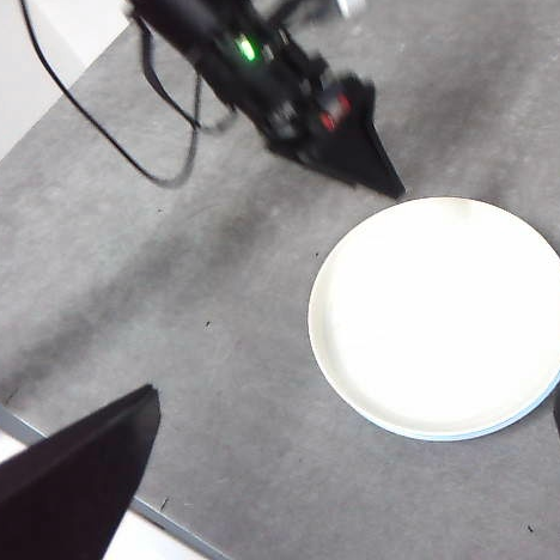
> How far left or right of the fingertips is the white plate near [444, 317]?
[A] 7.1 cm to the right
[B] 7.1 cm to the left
A
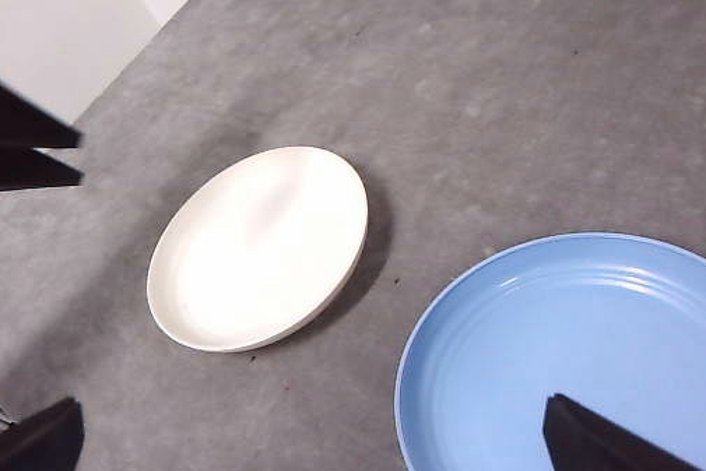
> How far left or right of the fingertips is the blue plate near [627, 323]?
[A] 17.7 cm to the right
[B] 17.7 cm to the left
A
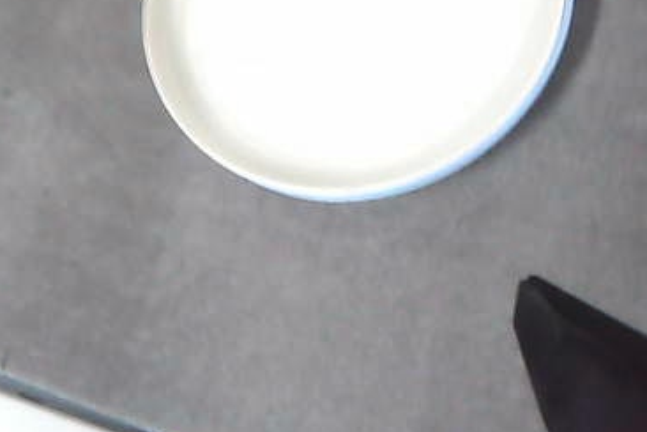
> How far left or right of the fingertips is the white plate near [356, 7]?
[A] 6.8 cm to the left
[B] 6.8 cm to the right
B
